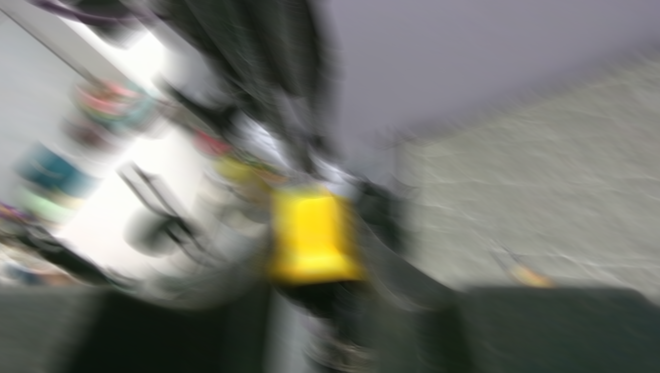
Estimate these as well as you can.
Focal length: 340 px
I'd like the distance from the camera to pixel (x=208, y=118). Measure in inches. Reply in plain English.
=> I'd say 20.0 inches.
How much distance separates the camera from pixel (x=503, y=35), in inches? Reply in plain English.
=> It's roughly 24.2 inches from the lens.
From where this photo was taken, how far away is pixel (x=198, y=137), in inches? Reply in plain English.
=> Estimated at 131.9 inches.
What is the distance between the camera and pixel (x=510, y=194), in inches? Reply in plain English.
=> Estimated at 21.6 inches.
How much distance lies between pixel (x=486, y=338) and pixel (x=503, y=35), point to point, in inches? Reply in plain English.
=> It comes to 28.1 inches.
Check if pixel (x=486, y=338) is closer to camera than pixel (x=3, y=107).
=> Yep
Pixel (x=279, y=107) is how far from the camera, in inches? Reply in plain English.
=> The depth is 6.3 inches.
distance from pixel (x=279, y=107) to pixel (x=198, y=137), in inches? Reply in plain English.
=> Looks like 137.3 inches.
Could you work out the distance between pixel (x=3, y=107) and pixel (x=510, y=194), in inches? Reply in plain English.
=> About 119.2 inches apart.
